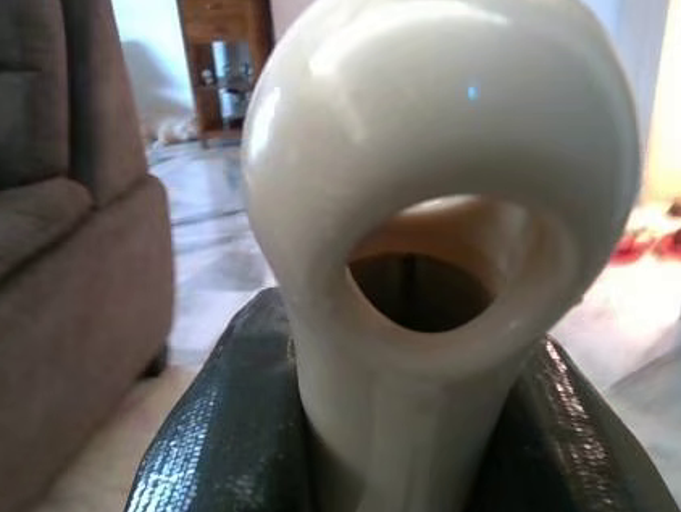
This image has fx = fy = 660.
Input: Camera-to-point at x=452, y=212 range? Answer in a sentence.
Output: The z-distance from the camera to the point at x=452, y=212 is 2.5 in.
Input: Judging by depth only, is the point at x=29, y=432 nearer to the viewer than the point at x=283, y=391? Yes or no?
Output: no
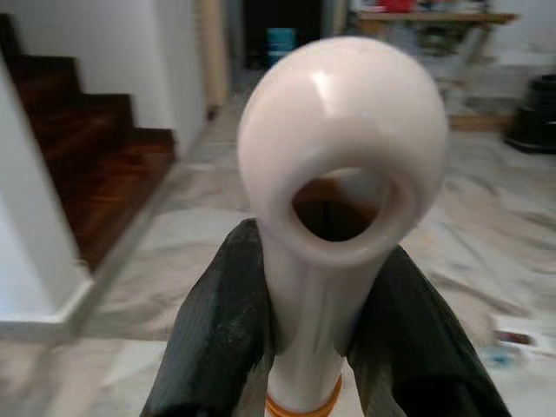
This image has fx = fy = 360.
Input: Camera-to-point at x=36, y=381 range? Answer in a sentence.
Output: The z-distance from the camera to the point at x=36, y=381 is 33.9 in.
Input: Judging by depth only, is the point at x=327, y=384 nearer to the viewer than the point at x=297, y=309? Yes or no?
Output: no
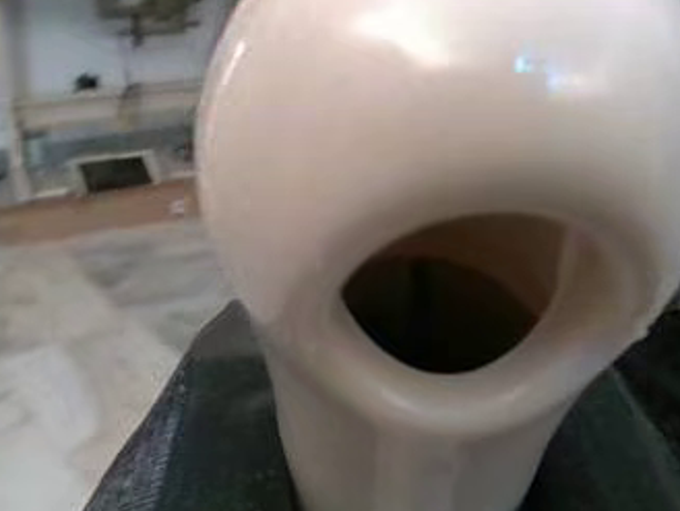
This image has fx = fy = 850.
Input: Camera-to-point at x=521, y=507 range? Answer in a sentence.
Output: The z-distance from the camera to the point at x=521, y=507 is 2.8 in.
